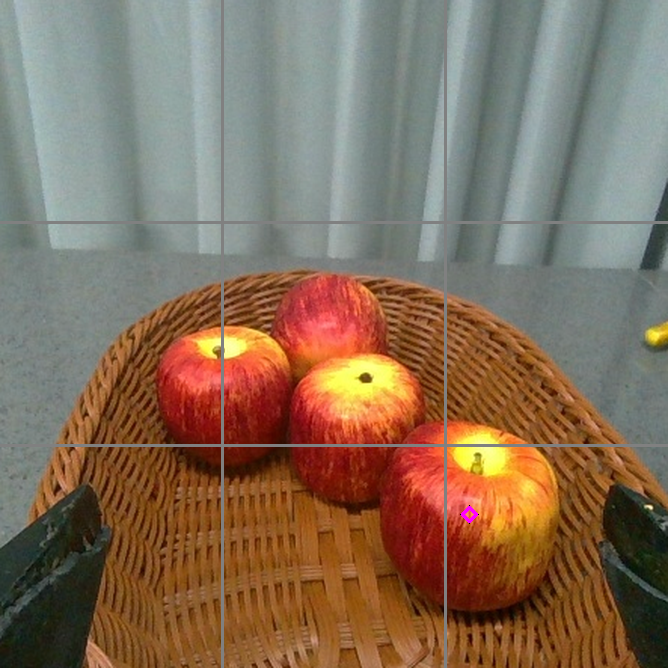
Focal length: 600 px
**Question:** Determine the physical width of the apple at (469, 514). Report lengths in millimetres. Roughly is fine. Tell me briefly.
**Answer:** roughly 67 millimeters

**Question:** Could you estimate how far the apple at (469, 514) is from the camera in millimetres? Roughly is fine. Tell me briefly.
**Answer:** Estimated at 213 millimeters.

